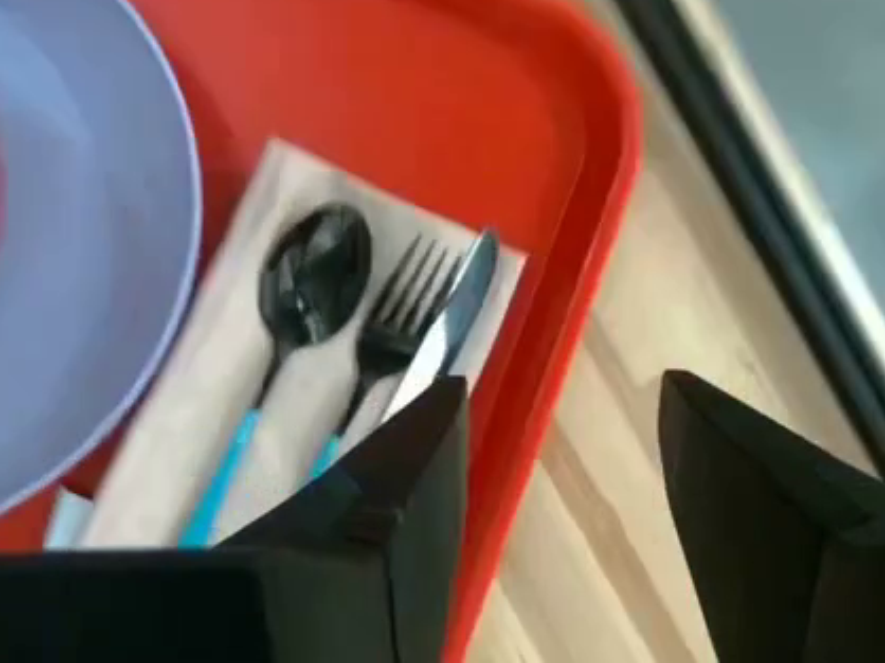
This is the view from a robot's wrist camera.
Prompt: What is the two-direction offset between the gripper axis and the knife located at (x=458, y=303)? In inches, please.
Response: left: 1.1 inches, then down: 2.2 inches

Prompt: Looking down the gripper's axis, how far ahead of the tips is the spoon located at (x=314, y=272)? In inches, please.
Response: 6.4 inches

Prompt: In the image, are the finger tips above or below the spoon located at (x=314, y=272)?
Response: below

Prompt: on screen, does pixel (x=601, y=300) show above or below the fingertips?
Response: above

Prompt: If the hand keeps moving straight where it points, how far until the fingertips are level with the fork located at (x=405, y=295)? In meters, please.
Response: 0.174 meters

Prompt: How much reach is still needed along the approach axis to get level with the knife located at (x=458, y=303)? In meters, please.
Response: 0.178 meters

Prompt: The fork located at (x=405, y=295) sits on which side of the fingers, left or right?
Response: left

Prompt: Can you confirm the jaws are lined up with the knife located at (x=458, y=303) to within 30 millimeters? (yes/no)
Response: no

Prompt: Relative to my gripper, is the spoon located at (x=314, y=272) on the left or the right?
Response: left

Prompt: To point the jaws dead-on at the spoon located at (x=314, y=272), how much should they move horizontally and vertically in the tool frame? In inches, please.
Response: left: 3.3 inches, then down: 1.4 inches

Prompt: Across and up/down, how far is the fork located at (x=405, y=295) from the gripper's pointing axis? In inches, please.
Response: left: 2.0 inches, then down: 2.0 inches

